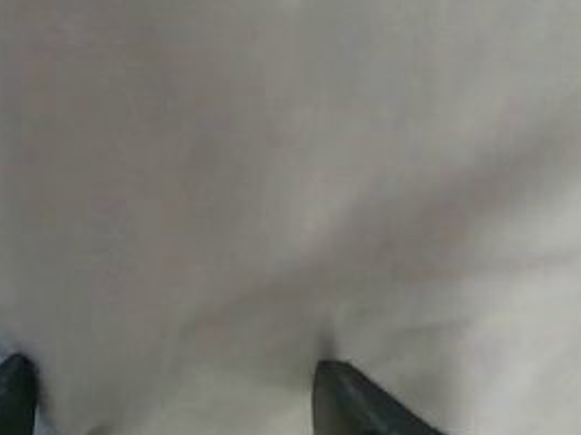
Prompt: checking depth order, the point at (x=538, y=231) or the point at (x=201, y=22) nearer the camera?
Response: The point at (x=201, y=22).

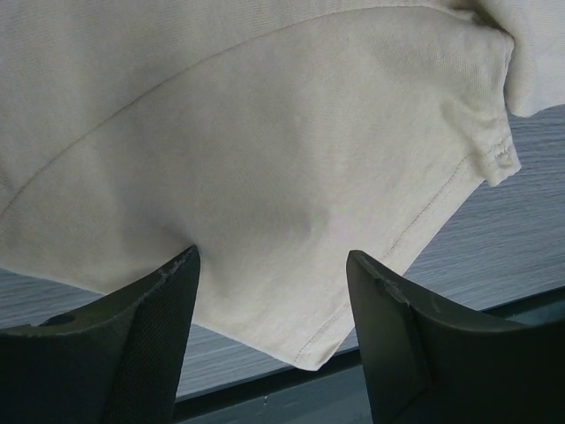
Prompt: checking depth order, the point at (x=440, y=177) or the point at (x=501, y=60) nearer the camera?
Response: The point at (x=501, y=60).

